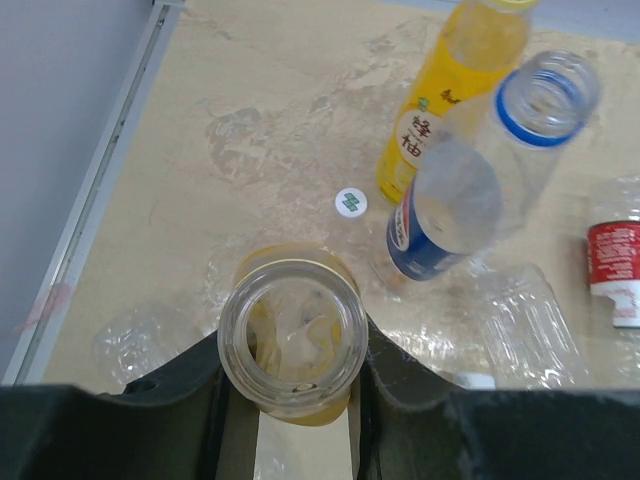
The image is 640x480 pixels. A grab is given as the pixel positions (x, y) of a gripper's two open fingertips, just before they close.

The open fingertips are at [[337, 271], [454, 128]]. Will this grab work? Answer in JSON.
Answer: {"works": false, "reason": "finger_hits_object"}

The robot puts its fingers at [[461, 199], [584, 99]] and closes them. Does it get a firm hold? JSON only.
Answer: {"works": true}

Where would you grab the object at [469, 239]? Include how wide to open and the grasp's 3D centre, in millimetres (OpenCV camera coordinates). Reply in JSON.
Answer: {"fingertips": [[439, 90], [598, 167]], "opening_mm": 67, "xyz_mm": [75, -45, 151]}

